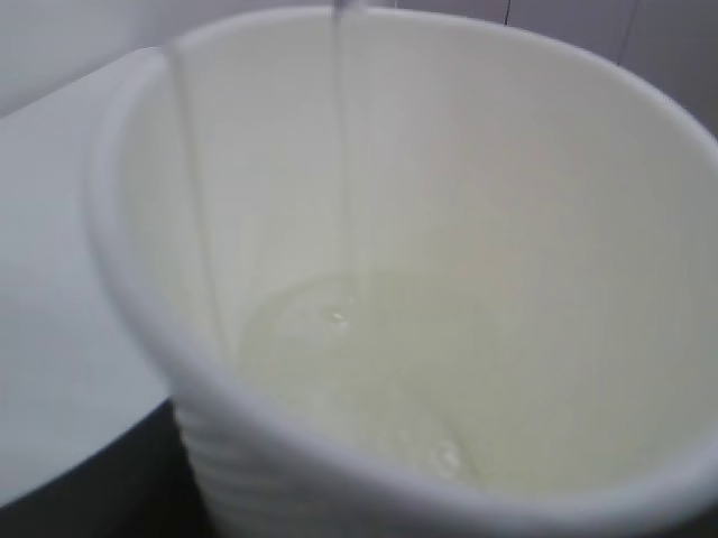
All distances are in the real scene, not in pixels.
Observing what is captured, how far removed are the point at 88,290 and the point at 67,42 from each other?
0.363m

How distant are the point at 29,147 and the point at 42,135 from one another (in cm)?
2.3

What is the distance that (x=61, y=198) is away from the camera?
1.270 ft

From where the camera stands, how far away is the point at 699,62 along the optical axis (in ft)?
4.262

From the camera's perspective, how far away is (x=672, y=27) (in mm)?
1282

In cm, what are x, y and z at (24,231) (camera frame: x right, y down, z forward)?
(-21.4, -1.2, 35.6)

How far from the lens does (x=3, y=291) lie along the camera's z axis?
1.016 feet

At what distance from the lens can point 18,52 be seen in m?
0.500

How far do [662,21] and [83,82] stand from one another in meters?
1.267

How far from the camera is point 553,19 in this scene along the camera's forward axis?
1347 mm

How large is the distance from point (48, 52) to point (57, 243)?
28.7 cm

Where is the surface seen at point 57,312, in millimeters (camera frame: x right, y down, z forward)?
(-162, 33, 299)

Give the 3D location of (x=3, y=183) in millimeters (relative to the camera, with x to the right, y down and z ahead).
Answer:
(-254, -48, 398)

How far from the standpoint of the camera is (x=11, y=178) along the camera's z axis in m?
0.405

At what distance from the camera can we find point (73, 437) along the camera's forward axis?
23.9 cm

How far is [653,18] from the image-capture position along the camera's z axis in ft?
4.215
